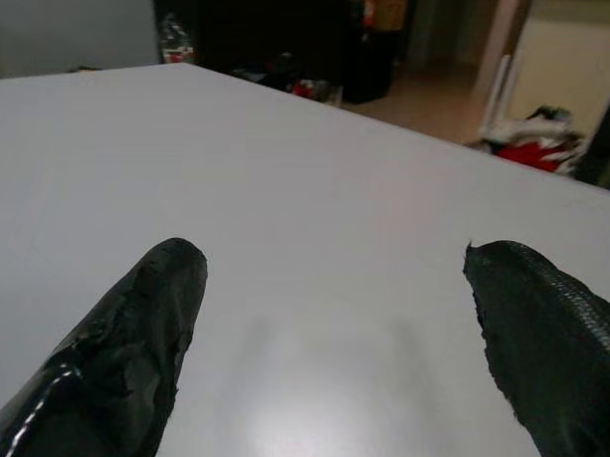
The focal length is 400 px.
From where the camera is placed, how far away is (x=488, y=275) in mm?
89

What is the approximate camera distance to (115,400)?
0.207 feet

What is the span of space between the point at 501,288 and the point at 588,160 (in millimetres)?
1202

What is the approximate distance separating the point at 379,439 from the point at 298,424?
0.035m

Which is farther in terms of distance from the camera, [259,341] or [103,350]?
[259,341]

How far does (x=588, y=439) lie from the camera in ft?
0.206

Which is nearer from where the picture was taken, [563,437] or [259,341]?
[563,437]

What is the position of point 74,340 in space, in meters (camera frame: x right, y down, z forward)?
(-0.034, 0.017, 0.061)

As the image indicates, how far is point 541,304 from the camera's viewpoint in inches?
2.81

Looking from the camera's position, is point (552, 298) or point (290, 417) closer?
point (552, 298)

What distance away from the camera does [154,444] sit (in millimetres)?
71

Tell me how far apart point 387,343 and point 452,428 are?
5.0 centimetres

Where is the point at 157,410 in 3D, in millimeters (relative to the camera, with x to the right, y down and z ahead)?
(-26, 32, 72)

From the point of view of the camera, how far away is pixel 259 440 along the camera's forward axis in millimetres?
165

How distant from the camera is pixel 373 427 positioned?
0.173 metres

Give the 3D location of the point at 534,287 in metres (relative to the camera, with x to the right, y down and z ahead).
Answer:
(0.043, 0.011, 0.074)

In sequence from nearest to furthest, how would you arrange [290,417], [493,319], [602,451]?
[602,451] < [493,319] < [290,417]

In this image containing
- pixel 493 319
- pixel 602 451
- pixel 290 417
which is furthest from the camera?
pixel 290 417

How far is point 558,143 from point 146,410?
4.017 ft

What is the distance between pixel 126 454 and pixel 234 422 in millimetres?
114

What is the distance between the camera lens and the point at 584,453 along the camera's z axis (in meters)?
0.064

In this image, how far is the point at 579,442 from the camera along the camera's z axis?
0.210 ft
